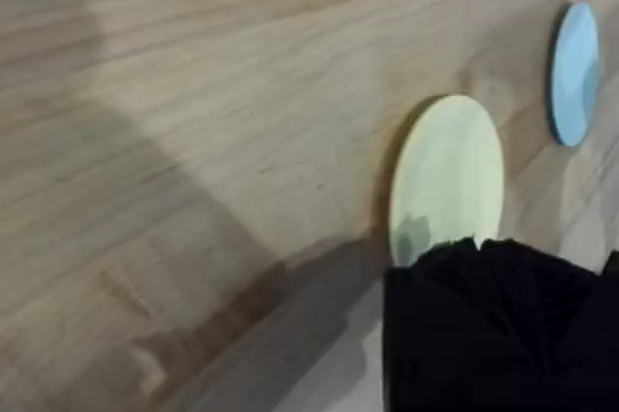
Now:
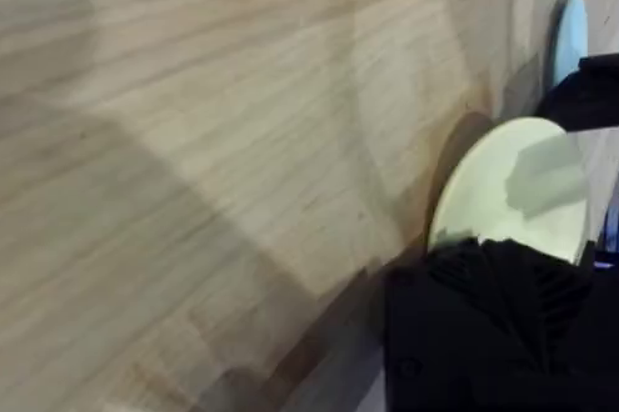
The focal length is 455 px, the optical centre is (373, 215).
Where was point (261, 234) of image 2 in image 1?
[218, 187]
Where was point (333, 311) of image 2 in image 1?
[290, 265]
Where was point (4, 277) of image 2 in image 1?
[3, 187]
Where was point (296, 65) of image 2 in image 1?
[253, 53]
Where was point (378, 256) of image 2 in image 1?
[338, 225]
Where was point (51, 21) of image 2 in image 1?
[44, 10]
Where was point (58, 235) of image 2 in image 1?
[44, 163]
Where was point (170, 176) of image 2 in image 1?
[136, 130]
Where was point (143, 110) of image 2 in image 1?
[114, 78]
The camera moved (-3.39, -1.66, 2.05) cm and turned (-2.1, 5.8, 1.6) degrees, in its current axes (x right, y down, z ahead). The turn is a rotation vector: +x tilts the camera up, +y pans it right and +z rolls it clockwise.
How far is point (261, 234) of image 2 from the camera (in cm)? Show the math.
In image 1: (218, 187)
Lens distortion: small
Corrected for the turn = (218, 187) rotated by (2.1, -5.8, -1.6) degrees = (163, 174)
Disparity in x = 163 - 261 = -98 px
Pixels from centre = 163 - 373 = -210 px
Depth = (focal length * move right - pixels from centre * move ahead) / disparity = (455 * (-3.39) - (-210) * 2.05) / (-98) = (-1542.45 - (-430.5)) / (-98) = -1111.95 / (-98) = 11.3 cm
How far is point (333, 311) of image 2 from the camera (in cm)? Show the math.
In image 1: (290, 265)
Lens distortion: small
Corrected for the turn = (290, 265) rotated by (2.1, -5.8, -1.6) degrees = (243, 252)
Disparity in x = 243 - 333 = -90 px
Pixels from centre = 243 - 373 = -130 px
Depth = (focal length * move right - pixels from centre * move ahead) / disparity = (455 * (-3.39) - (-130) * 2.05) / (-90) = (-1542.45 - (-266.5)) / (-90) = -1275.95 / (-90) = 14.2 cm
